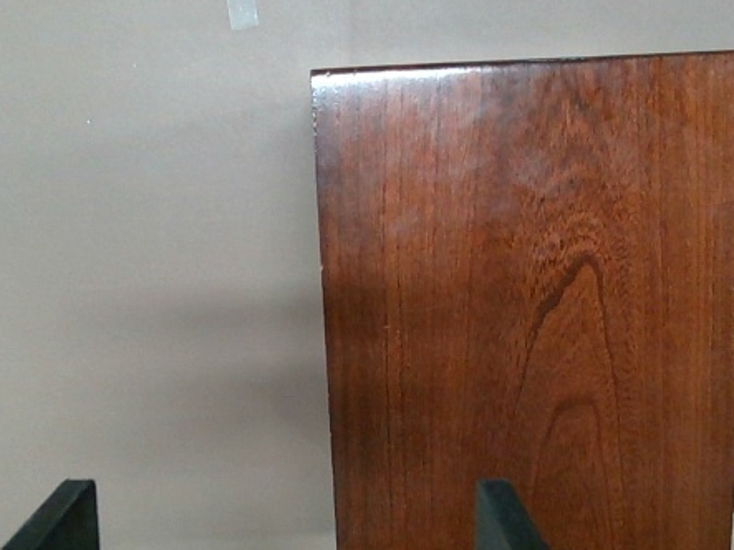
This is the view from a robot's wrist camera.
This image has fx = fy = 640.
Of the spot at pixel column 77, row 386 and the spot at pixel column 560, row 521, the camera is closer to the spot at pixel column 560, row 521.
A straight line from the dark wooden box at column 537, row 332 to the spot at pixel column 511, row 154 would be 4.2 inches long.
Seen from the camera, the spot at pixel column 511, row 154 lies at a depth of 14.6 inches.
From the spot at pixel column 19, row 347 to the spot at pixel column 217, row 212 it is 8.9 inches.
